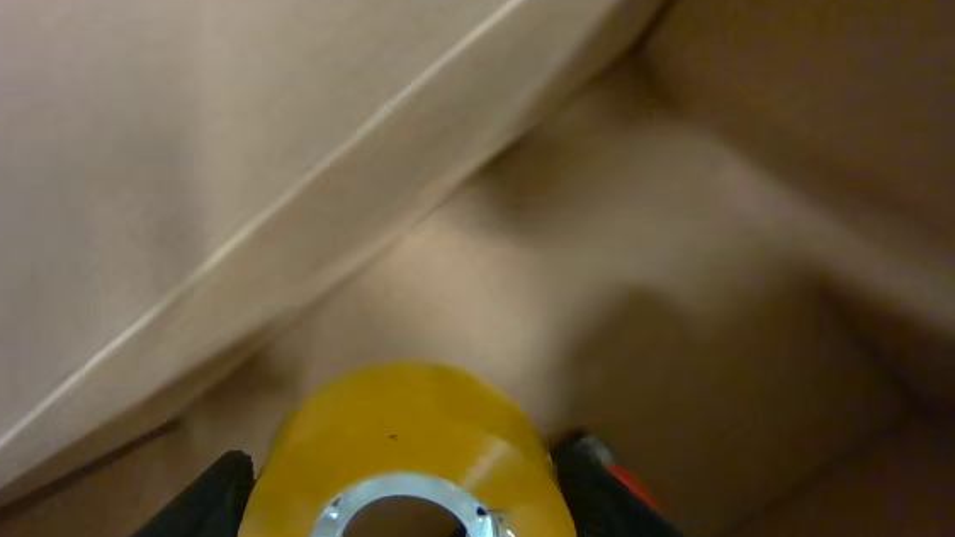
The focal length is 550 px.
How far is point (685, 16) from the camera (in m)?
0.129
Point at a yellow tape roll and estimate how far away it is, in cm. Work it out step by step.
Pixel: (405, 432)
Endpoints: (260, 475), (553, 475)
Size in the image = 553 - 260 = 293 px
Actual size ≈ 4.1 cm
Distance from the camera = focal length × actual size / size in the image = 550 × 4.1 / 293 = 7.7 cm
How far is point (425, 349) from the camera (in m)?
0.175
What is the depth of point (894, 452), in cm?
15.7
